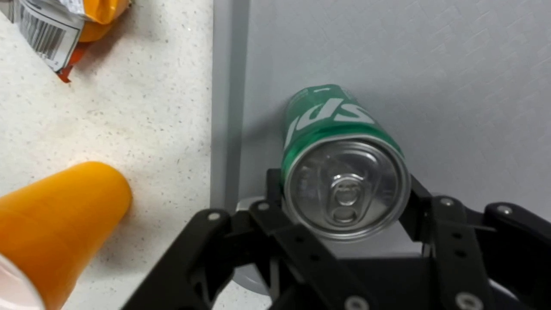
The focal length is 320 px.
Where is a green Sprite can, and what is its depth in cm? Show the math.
Pixel: (347, 182)
Edge pixels: (282, 167), (402, 157)
Span in the image = √((402 − 282)² + (167 − 157)²) = 120 px
True span ≈ 5.1 cm
Distance from the camera = focal length × true span ÷ span in the image = 320 × 5.1 ÷ 120 = 13.6 cm
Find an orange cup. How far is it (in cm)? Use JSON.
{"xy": [62, 213], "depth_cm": 19.4}
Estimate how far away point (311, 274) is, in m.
0.081
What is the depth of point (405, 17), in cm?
20.2
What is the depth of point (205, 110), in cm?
23.8
